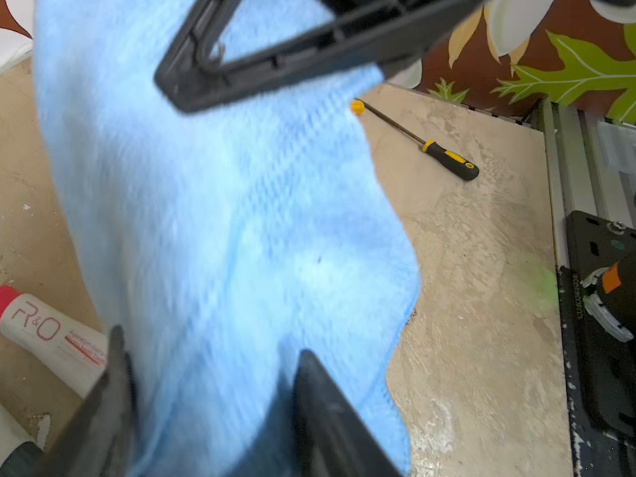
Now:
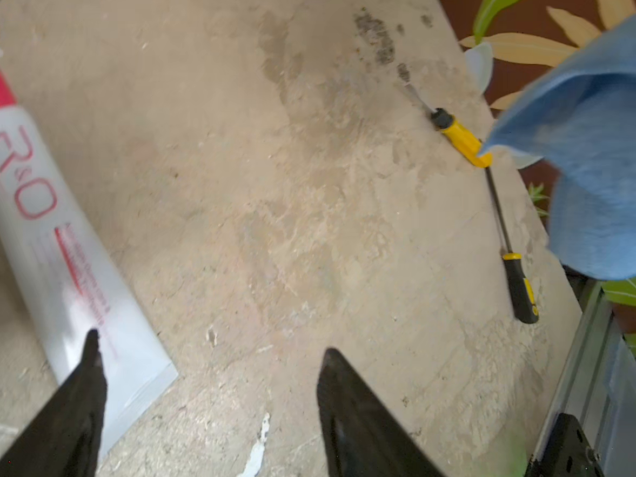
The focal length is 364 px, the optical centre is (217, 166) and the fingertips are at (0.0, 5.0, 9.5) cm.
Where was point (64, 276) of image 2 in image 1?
[79, 355]
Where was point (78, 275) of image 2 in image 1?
[85, 350]
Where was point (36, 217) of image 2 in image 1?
[52, 337]
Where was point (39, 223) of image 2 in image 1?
[55, 339]
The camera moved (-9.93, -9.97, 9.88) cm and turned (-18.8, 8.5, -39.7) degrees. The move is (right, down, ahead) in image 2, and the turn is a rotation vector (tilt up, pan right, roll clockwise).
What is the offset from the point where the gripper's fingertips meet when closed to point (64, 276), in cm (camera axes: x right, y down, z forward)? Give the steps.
Match in image 1: (79, 355)
Lens distortion: small
With the camera's turn undone = (79, 355) rotated by (18.8, -8.5, 39.7) degrees = (-26, 92)
Parallax in y = 92 - 276 = -184 px
Pixels from centre = 92 - 166 = -74 px
Depth = (focal length * move down - pixels from centre * move ahead) / parallax = (364 * (-9.97) - (-74) * 9.88) / (-184) = (-3629.08 - (-731.12)) / (-184) = -2897.96 / (-184) = 15.7 cm
Right of the camera ≈ -6.7 cm
Down from the camera ≈ 4.5 cm
From the fingertips = (right, down, depth) - fingertips = (-6.7, 4.5, 15.7) - (0.0, 5.0, 9.5) = (-6.7, -0.5, 6.2) cm
Is that point where the fingertips would close? no
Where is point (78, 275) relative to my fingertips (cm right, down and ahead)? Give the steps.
Match in image 1: (85, 350)
Lens distortion: small
With the camera's turn undone = (85, 350) rotated by (18.8, -8.5, 39.7) degrees = (-18, 92)
Parallax in y = 92 - 275 = -183 px
Pixels from centre = 92 - 166 = -74 px
Depth = (focal length * move down - pixels from centre * move ahead) / parallax = (364 * (-9.97) - (-74) * 9.88) / (-183) = (-3629.08 - (-731.12)) / (-183) = -2897.96 / (-183) = 15.8 cm
Right of the camera ≈ -6.1 cm
Down from the camera ≈ 4.5 cm
From the fingertips = (right, down, depth) - fingertips = (-6.1, 4.5, 15.8) - (0.0, 5.0, 9.5) = (-6.1, -0.5, 6.3) cm
Is that point where the fingertips would close? no
